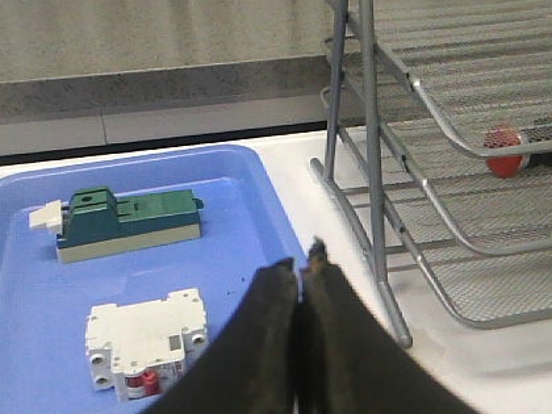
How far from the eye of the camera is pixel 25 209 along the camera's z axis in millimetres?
631

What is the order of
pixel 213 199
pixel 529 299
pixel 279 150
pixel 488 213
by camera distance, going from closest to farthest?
pixel 529 299
pixel 488 213
pixel 213 199
pixel 279 150

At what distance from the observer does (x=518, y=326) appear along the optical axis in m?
0.47

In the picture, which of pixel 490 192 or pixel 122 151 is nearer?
pixel 490 192

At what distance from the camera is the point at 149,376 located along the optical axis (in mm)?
408

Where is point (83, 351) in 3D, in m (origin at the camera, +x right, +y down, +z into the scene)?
(-0.136, 0.102, 0.473)

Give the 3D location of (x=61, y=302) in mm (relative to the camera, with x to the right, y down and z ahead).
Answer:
(-167, 74, 517)

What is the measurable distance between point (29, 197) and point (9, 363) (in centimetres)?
21.1

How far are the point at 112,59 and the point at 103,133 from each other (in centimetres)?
8.3

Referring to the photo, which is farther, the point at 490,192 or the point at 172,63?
the point at 172,63

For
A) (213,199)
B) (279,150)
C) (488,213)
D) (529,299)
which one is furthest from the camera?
(279,150)

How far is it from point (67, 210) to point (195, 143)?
226mm

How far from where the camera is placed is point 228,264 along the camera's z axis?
549mm

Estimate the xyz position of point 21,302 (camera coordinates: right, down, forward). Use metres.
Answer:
(-0.198, 0.074, 0.519)

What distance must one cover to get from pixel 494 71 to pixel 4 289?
0.42 metres

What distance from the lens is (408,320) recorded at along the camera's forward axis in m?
0.49

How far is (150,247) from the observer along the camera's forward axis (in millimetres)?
572

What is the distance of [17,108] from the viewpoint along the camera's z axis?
69.0 centimetres

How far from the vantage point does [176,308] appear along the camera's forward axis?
0.45m

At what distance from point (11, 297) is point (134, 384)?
6.80 inches

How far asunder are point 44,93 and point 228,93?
19.4 cm

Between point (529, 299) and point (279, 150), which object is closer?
point (529, 299)

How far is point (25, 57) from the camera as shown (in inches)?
29.01
